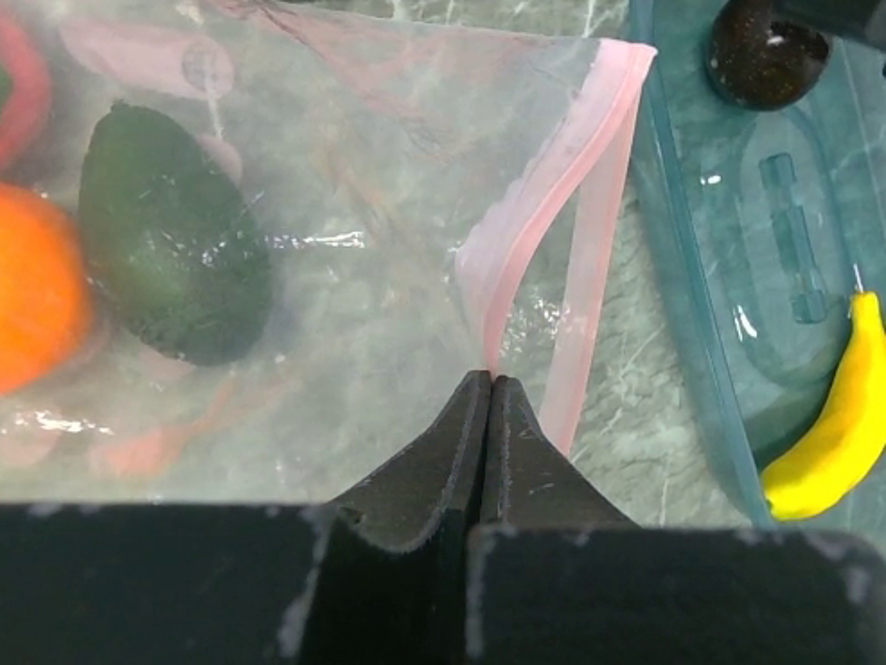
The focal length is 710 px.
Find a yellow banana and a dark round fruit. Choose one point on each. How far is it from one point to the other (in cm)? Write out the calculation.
Yellow banana: at (836, 453), depth ≈ 37.7 cm
Dark round fruit: at (764, 58), depth ≈ 35.5 cm
Gap in the image plane ≈ 21.0 cm
Depth gap = 37.7 - 35.5 = 2.2 cm
Distance = √(gap in the image plane² + depth gap²) = √(21.0² + 2.2²) = 21.1 cm
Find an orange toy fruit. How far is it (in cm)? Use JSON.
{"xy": [6, 313], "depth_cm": 24.2}
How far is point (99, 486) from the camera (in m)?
0.290
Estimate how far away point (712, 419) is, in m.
0.325
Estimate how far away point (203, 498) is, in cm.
30.5
